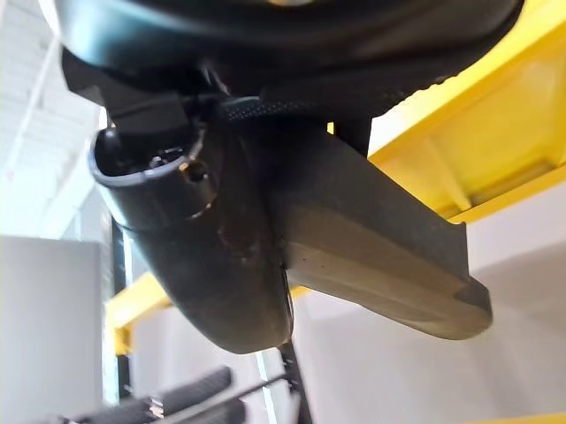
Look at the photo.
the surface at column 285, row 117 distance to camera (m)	0.082
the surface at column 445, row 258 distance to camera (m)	0.115
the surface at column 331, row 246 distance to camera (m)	0.091
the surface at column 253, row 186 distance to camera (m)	0.075
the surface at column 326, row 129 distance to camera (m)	0.090
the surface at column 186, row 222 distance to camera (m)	0.065
